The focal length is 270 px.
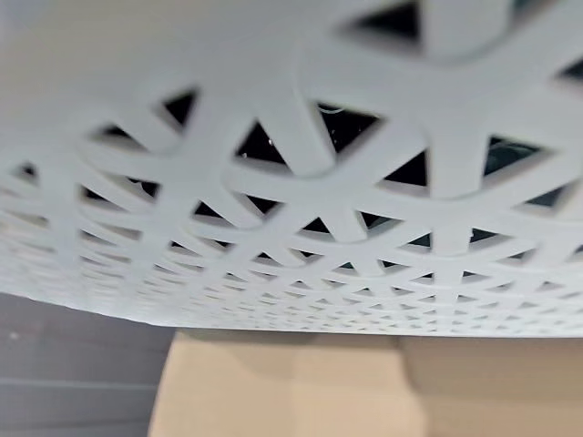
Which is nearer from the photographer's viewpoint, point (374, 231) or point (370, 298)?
point (374, 231)

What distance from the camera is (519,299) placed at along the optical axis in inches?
3.25

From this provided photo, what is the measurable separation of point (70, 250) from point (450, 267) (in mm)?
125

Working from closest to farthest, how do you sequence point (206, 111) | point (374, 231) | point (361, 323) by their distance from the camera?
1. point (206, 111)
2. point (374, 231)
3. point (361, 323)

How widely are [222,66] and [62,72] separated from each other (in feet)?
0.088

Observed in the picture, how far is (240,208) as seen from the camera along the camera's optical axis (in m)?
0.063

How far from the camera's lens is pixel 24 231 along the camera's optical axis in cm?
8.3

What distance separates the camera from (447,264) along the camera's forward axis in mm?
79

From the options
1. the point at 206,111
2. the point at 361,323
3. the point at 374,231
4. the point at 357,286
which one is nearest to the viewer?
the point at 206,111

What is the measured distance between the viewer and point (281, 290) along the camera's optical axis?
105 mm

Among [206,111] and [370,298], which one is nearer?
[206,111]

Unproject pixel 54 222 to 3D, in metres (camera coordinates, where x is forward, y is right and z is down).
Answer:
(0.079, -0.068, -0.002)

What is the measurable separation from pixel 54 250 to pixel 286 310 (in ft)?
0.305

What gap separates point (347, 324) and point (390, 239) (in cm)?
8.3

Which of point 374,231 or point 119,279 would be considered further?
point 119,279

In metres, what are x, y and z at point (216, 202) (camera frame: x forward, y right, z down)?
(0.061, -0.015, -0.006)

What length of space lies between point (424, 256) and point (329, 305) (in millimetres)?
49

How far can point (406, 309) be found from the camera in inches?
4.42

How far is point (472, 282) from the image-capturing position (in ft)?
0.281

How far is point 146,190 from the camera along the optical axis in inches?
2.65

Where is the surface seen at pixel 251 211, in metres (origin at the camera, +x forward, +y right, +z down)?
(0.064, -0.008, -0.004)

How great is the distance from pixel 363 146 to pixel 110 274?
0.378 ft

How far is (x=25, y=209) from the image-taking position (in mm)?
74
